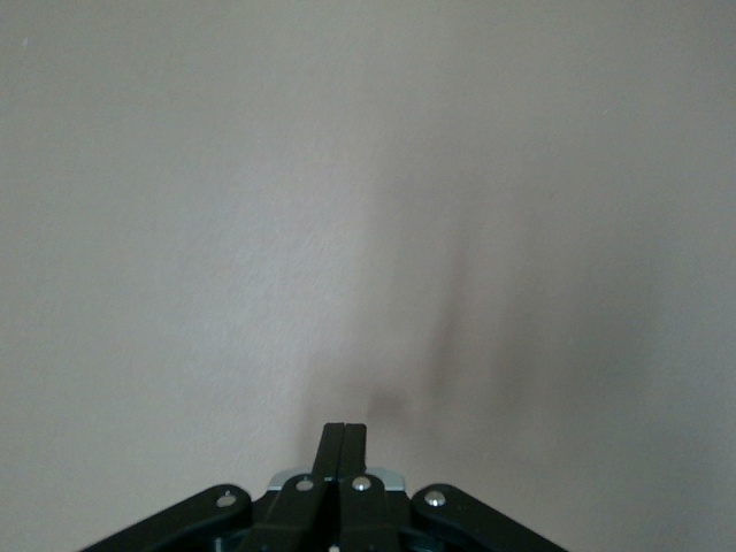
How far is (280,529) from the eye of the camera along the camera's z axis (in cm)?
9.3

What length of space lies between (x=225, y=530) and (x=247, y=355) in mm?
85

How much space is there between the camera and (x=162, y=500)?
0.604 feet

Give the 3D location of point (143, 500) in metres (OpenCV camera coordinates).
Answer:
(-0.095, 0.092, 0.184)

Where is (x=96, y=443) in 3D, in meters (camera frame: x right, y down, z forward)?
(-0.115, 0.068, 0.184)

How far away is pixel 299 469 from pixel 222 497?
0.187 ft

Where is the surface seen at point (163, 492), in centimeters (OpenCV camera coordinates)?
(-8.6, 8.7, 18.2)

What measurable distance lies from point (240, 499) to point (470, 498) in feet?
0.187

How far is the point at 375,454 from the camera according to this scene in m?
0.183

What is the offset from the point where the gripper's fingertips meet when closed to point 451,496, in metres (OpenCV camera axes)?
(0.030, -0.009, -0.055)

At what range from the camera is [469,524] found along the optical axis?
0.099m

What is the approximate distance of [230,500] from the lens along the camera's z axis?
0.109m

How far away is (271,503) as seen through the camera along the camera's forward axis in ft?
0.378

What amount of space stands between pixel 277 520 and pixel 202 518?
0.019 meters

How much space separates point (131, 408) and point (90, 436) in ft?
0.070

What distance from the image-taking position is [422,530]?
0.349 feet

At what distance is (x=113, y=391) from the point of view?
0.603 feet

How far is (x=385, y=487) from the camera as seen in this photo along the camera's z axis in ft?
0.410

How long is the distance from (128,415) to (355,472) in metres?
0.112
